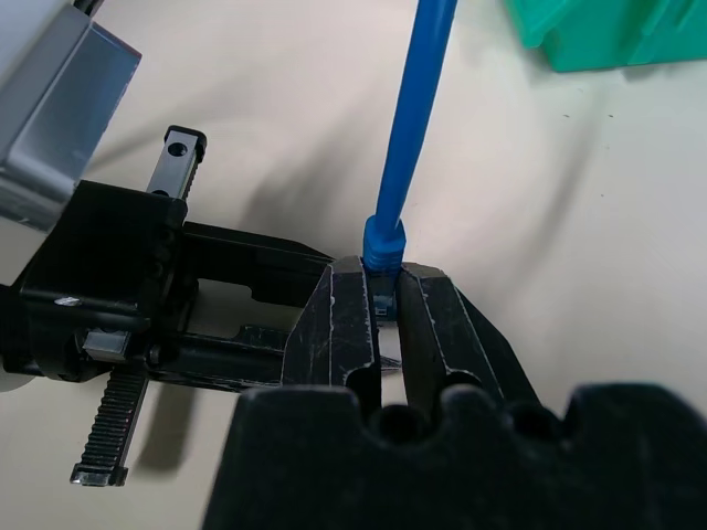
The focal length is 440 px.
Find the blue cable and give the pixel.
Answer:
(414, 123)

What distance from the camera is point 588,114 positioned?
0.610 ft

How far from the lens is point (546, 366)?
0.455 ft

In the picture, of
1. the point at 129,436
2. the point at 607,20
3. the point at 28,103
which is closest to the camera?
the point at 28,103

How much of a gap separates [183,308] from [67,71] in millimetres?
87

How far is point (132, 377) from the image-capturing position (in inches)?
5.07

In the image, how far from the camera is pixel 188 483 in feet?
0.42

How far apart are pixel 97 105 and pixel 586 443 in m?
0.09

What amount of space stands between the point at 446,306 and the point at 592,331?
0.09m

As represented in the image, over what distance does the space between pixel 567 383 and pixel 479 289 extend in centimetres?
4.0

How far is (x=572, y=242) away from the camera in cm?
15.8

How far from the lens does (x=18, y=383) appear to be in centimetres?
13.5

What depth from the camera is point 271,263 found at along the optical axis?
14.3 cm

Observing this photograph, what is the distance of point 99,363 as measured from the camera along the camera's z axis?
0.427ft

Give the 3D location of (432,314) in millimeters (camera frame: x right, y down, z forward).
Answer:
(15, 9, 77)

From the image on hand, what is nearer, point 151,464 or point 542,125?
point 151,464

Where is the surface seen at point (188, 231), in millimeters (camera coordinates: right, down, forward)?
(-50, -10, 137)

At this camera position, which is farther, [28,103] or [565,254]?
[565,254]
